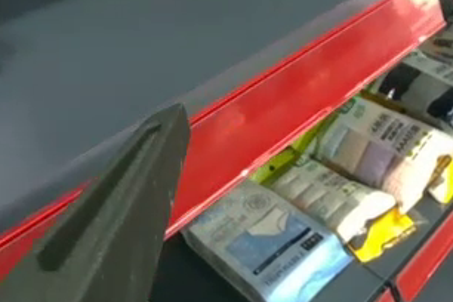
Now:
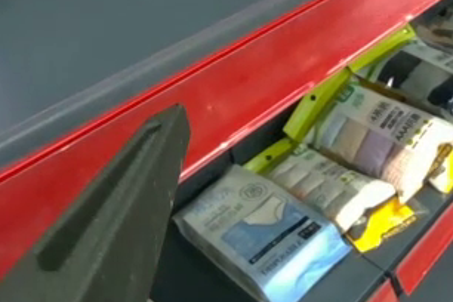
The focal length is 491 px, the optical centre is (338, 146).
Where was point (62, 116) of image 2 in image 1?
[88, 162]
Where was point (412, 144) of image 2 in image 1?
[412, 155]
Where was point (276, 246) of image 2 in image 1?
[279, 257]
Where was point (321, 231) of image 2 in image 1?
[324, 242]
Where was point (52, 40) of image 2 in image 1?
[74, 83]
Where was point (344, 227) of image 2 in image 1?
[345, 237]
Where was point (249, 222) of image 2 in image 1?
[253, 233]
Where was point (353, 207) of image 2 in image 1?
[354, 218]
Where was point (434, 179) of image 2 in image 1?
[433, 190]
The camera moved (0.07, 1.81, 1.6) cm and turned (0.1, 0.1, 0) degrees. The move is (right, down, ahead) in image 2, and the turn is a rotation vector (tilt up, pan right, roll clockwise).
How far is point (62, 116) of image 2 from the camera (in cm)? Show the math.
Same point in image 1: (88, 162)
Lens distortion: small
Without the rotation = (88, 162) rotated by (-0.1, -0.1, 0) degrees = (87, 163)
Parallax in y = 163 − 116 = 47 px
Pixels from centre = 163 − 146 = 17 px
Depth = (focal length × move down − pixels from centre × move ahead) ÷ parallax = (491 × 1.81 − 17 × 1.6) ÷ 47 = (888.71 − 27.2) ÷ 47 = 861.51 ÷ 47 = 18.3 cm
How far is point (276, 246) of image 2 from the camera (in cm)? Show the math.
Same point in image 1: (279, 257)
Lens distortion: small
Without the rotation = (279, 257) rotated by (-0.1, -0.1, 0) degrees = (278, 258)
Parallax in y = 258 − 246 = 12 px
Pixels from centre = 258 − 146 = 112 px
Depth = (focal length × move down − pixels from centre × move ahead) ÷ parallax = (491 × 1.81 − 112 × 1.6) ÷ 12 = (888.71 − 179.2) ÷ 12 = 709.51 ÷ 12 = 59.1 cm
